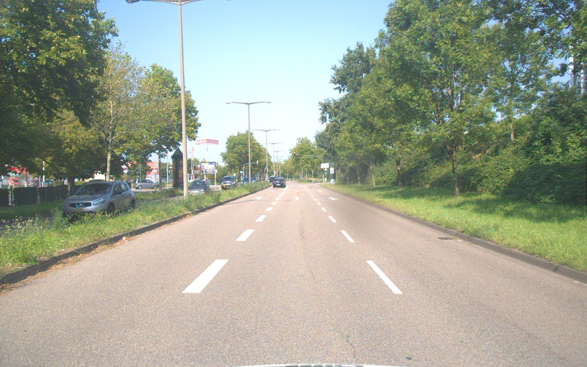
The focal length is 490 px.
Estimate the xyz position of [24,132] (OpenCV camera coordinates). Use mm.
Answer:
(-21399, -3577, 38600)

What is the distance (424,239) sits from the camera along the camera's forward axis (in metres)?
13.3

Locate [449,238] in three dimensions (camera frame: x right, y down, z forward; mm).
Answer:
(4216, 1547, 13799)

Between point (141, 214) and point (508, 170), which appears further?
point (508, 170)

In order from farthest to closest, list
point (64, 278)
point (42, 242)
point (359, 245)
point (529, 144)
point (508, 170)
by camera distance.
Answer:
point (529, 144)
point (508, 170)
point (359, 245)
point (42, 242)
point (64, 278)

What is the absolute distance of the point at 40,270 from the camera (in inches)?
323

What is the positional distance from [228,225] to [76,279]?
948cm

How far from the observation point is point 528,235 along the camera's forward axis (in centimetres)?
1107

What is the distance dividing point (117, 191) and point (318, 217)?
8.45 metres

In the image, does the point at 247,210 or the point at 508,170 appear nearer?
the point at 247,210

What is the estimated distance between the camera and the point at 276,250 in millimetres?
11176

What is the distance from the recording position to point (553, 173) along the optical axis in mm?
20809

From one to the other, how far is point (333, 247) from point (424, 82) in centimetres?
1873

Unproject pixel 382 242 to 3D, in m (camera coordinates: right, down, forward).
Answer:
(2.19, 1.53, 12.91)

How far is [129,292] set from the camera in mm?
6901

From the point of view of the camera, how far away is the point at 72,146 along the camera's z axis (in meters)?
47.0

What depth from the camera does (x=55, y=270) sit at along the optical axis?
328 inches

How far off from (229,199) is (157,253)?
22.4m

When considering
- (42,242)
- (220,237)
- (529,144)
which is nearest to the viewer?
(42,242)

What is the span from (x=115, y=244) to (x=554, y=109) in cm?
2344

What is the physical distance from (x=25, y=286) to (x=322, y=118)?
73.4 meters

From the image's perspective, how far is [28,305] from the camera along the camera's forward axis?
603cm

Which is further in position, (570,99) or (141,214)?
(570,99)
